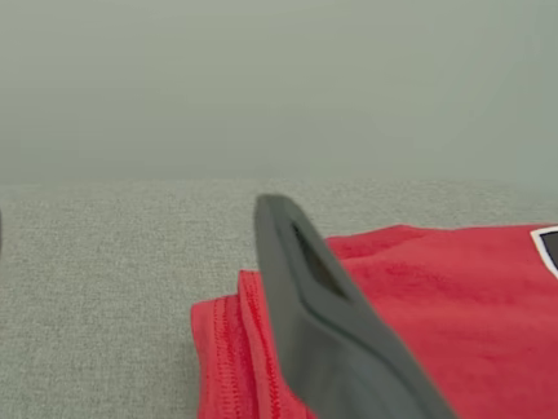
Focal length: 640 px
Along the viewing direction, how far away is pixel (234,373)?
0.257m
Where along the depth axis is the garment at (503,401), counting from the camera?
0.236m
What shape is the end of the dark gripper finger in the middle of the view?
It narrows to a rounded tip.
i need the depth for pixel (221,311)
0.287m
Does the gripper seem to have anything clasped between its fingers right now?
No, nothing appears to be clasped between its fingers, though one finger is in front of the red fabric.
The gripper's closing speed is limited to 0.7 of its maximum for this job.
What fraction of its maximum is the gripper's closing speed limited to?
It is limited to 0.7 of its maximum.
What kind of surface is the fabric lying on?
A flat, speckled grey surface
